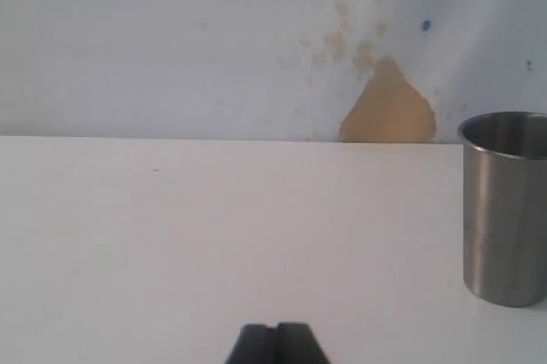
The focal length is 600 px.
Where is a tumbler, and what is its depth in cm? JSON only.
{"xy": [525, 208], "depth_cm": 38.2}
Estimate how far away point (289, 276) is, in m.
0.471
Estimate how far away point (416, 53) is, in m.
0.642
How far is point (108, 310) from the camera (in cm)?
44.6
